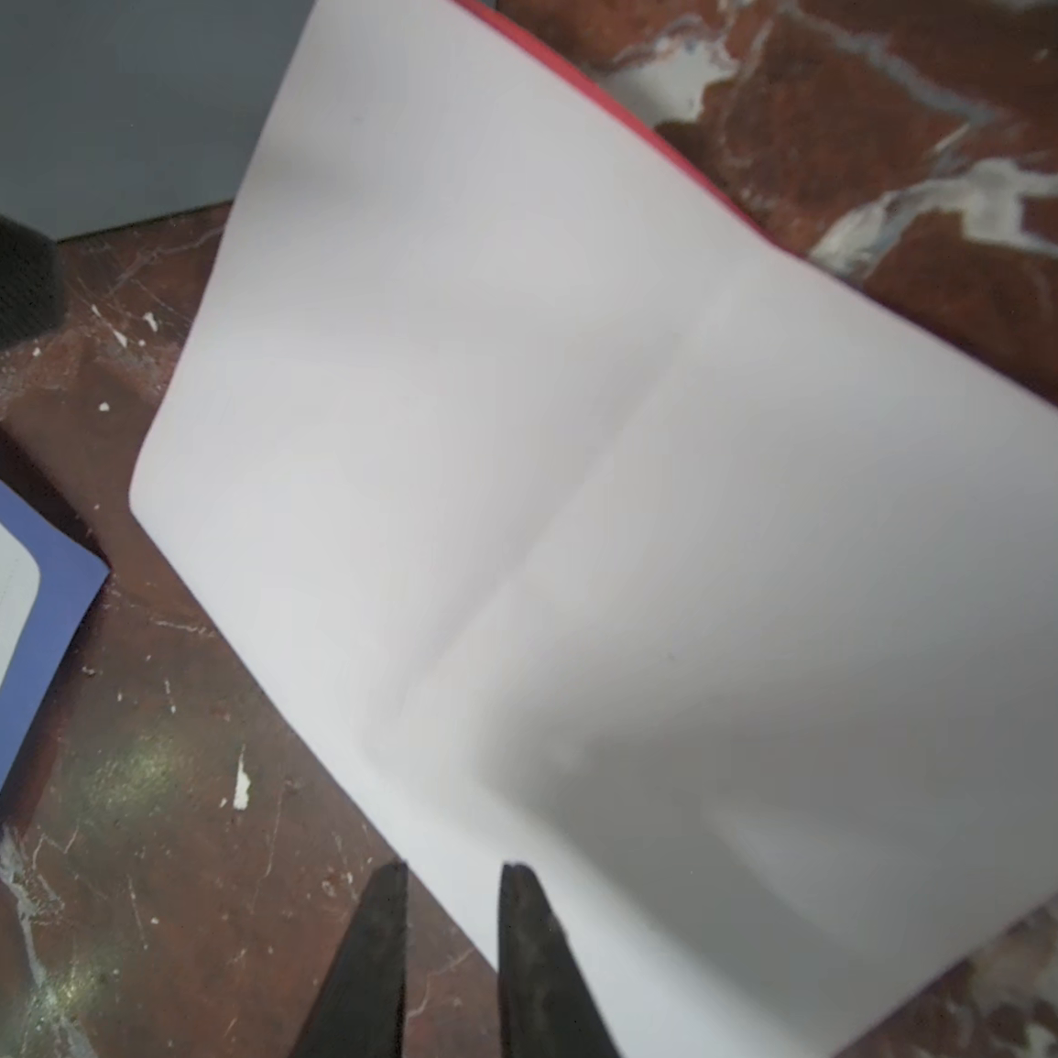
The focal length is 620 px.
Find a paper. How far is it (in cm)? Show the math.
Position in the image: (696, 601)
Edge pixels: (447, 909), (859, 295)
Size in pixels = sqrt((859 - 447)^2 + (909 - 295)^2) = 739 px
Actual size: about 12.5 cm
Depth = focal length * actual size / size in pixels = 620 * 12.5 / 739 = 10.5 cm
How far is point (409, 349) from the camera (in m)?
0.121
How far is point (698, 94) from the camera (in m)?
0.100
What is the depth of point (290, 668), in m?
0.140
